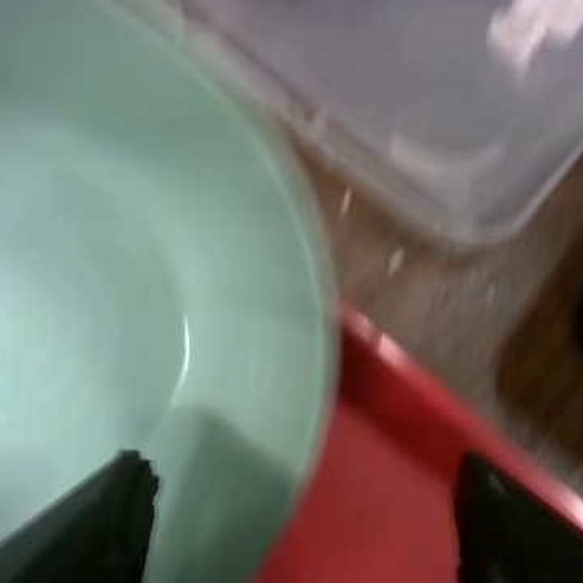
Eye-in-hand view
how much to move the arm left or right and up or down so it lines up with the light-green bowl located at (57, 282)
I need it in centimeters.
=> 5.8 to the left, then 2.0 up
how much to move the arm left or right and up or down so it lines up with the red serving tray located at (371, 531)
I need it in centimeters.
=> 1.8 to the right, then 4.0 down
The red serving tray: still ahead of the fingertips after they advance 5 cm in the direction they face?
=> No.
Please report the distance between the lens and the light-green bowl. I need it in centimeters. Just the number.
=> 12.4
